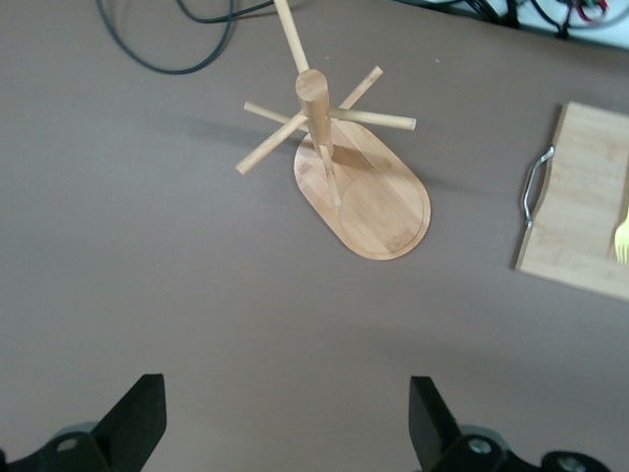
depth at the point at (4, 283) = 63 cm
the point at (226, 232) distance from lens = 61 cm
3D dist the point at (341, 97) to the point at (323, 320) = 32 cm
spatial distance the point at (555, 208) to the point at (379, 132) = 26 cm
